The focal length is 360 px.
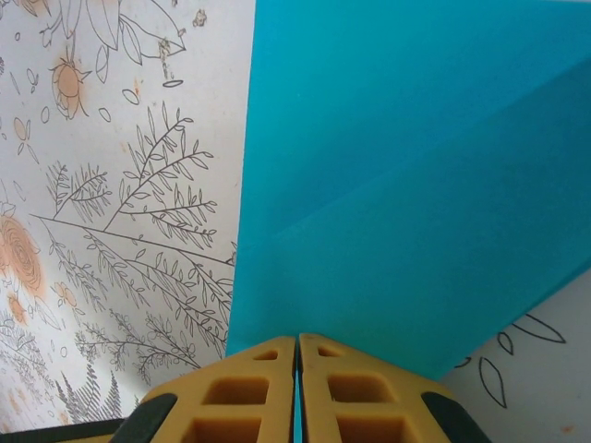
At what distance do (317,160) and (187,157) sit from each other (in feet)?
0.133

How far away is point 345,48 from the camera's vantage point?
65 mm

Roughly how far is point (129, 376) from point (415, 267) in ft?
0.475

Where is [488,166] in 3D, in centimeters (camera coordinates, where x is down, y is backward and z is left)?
(-0.9, -5.8, -3.1)

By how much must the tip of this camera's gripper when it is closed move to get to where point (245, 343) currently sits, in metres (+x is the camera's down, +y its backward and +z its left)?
(0.001, -0.009, 0.015)

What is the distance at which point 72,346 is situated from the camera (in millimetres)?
189

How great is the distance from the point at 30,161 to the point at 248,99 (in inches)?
4.91

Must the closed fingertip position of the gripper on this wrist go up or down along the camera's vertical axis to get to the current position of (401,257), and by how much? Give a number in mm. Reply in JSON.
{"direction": "up", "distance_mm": 27}

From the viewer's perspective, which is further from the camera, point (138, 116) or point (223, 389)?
point (138, 116)

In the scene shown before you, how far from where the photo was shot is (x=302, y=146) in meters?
0.076

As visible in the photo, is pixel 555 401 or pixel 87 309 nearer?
pixel 555 401

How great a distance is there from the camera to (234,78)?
81 mm

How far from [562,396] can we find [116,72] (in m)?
0.129

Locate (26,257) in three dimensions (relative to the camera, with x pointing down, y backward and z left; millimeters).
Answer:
(20, -189, 142)

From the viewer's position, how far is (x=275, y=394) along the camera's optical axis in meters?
0.064

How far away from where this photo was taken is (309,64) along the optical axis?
0.070 m

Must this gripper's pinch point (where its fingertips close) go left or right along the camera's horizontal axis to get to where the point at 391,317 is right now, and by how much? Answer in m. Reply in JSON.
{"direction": "right", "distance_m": 0.019}

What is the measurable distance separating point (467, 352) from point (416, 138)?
0.136ft

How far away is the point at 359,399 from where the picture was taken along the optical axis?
0.243ft

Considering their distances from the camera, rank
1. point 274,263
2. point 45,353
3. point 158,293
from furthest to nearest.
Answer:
point 45,353
point 158,293
point 274,263

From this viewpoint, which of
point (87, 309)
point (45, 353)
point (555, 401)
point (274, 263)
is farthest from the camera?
point (45, 353)

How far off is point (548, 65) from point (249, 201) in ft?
0.206

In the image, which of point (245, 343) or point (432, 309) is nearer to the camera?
point (432, 309)

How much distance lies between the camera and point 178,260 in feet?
0.372

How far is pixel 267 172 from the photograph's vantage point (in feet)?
0.273

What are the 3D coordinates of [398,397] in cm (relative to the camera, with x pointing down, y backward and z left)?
(3.1, -6.3, -1.8)

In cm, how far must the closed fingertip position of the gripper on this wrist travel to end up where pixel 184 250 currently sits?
4.6
